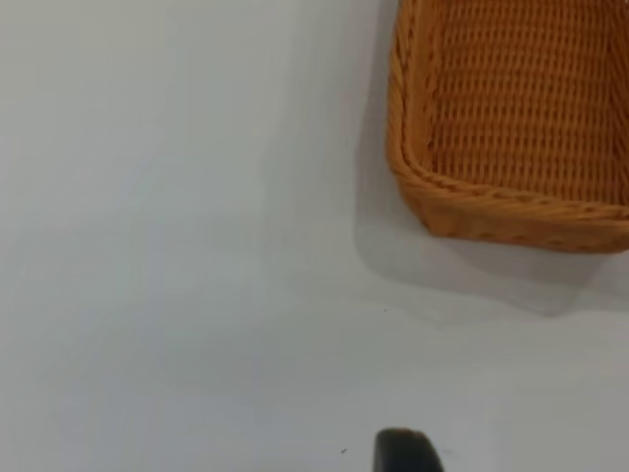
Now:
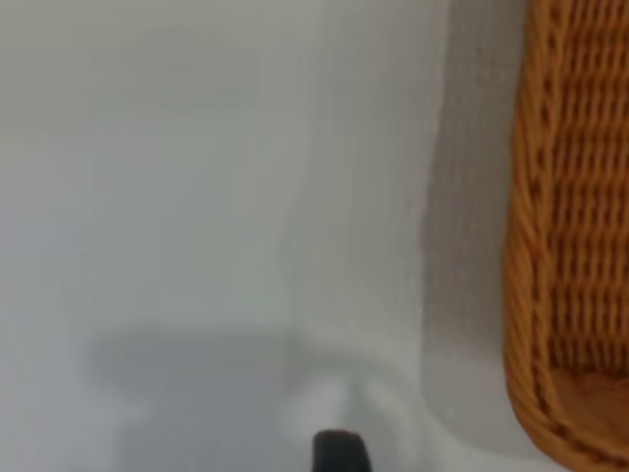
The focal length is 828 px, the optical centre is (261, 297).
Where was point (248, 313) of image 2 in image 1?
[237, 201]
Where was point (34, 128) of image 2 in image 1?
[104, 100]
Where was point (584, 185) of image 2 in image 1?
[459, 124]
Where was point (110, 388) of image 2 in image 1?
[140, 243]
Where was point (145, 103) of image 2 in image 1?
[176, 88]
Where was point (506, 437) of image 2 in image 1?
[413, 274]
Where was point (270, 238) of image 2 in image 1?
[253, 159]
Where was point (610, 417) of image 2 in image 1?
[468, 218]
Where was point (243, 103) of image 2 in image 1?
[239, 88]
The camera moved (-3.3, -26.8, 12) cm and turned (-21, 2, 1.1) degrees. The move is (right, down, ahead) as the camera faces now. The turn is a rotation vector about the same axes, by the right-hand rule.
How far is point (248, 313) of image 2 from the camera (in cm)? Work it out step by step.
Match in image 1: (237, 201)
Lens distortion: small
Corrected for the turn = (237, 201) rotated by (21, -2, -1.1) degrees = (198, -136)
Shift in y = -136 - 313 = -449 px
Pixels from centre = -136 - 297 = -433 px
Depth = (focal length * move down - pixels from centre * move ahead) / shift = (828 * (-26.8) - (-433) * 12) / (-449) = (-22190.4 - (-5196)) / (-449) = -16994.4 / (-449) = 37.8 cm
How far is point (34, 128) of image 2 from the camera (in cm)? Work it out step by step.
Match in image 1: (104, 100)
Lens distortion: small
Corrected for the turn = (104, 100) rotated by (21, -2, -1.1) degrees = (35, -269)
Shift in y = -269 - 128 = -397 px
Pixels from centre = -269 - 297 = -566 px
Depth = (focal length * move down - pixels from centre * move ahead) / shift = (828 * (-26.8) - (-566) * 12) / (-397) = (-22190.4 - (-6792)) / (-397) = -15398.4 / (-397) = 38.8 cm
